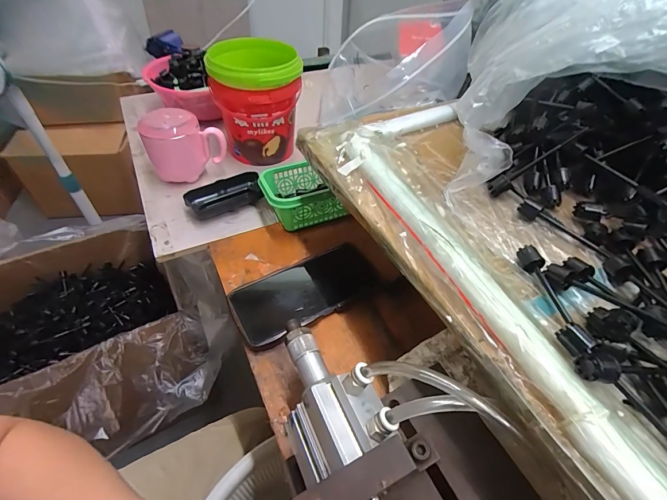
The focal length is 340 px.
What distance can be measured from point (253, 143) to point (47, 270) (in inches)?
24.52

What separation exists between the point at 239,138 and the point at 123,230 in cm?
47.1

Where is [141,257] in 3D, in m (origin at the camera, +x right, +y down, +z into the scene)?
(-0.499, 0.019, 0.894)

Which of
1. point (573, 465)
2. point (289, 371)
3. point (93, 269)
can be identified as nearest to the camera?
point (573, 465)

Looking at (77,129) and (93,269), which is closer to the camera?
(93,269)

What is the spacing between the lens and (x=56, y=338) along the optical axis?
71.0 centimetres

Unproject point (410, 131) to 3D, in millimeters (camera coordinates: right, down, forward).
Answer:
(86, -132, 383)

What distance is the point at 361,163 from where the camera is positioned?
326mm

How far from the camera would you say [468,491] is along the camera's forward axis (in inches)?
9.17

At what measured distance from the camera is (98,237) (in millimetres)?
817

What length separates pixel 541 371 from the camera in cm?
18.6

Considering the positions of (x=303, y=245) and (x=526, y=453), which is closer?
(x=526, y=453)

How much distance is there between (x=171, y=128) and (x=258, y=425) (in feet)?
1.471

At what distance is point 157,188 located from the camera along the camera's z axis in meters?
0.526

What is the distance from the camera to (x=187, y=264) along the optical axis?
31.45 inches

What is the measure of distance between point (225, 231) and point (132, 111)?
0.403 metres

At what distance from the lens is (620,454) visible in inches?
6.31

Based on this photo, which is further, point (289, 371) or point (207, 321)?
point (207, 321)

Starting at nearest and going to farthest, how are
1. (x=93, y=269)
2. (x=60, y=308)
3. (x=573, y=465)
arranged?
(x=573, y=465) → (x=60, y=308) → (x=93, y=269)

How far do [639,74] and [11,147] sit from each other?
1.764m

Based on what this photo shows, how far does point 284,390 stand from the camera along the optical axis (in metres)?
0.321

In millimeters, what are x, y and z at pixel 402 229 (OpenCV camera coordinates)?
(55, -17, 273)

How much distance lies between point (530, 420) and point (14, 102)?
1073 millimetres
